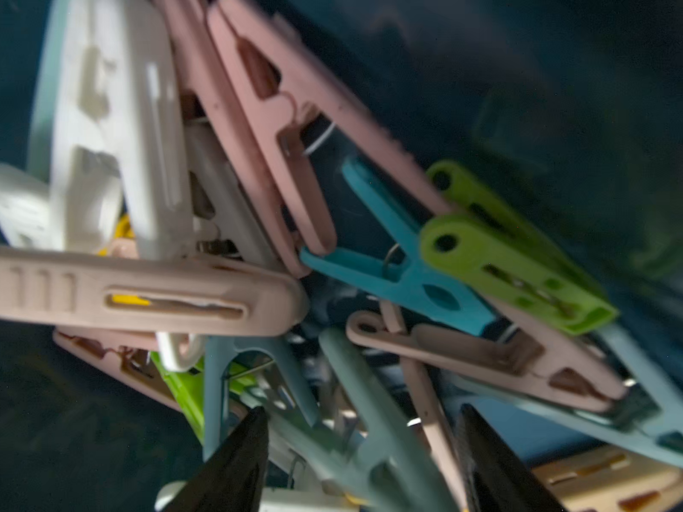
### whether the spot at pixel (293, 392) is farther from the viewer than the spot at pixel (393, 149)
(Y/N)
Y

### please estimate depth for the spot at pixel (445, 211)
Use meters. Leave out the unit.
0.062

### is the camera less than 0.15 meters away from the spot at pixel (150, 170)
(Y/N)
Y

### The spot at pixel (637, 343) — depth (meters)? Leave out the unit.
0.071

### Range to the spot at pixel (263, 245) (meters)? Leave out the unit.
0.077

